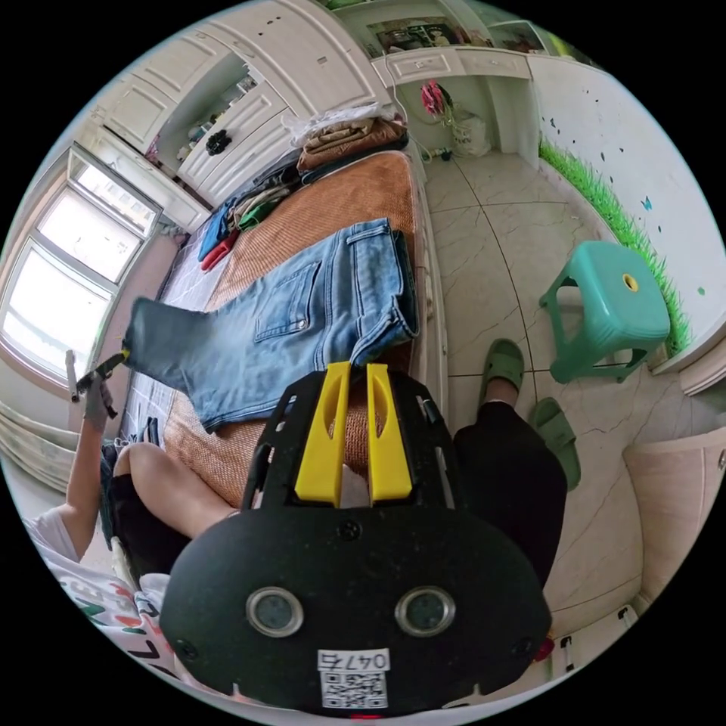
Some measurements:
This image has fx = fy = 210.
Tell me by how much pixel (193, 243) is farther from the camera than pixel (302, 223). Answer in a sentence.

My estimate is 77.7 cm.

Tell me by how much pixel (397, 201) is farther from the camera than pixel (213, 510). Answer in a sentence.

My estimate is 10.2 cm.

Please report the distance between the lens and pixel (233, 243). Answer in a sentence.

Its depth is about 61.4 cm.

